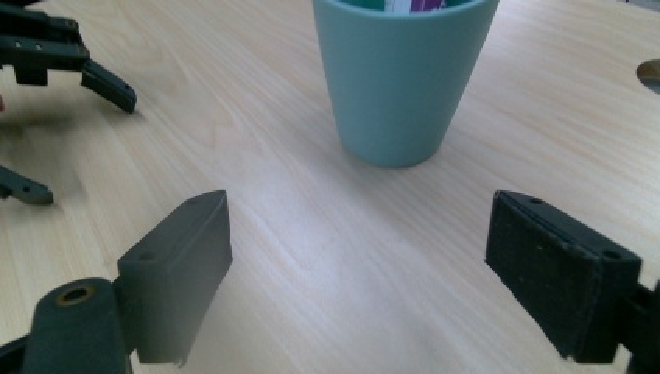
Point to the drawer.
not in the image

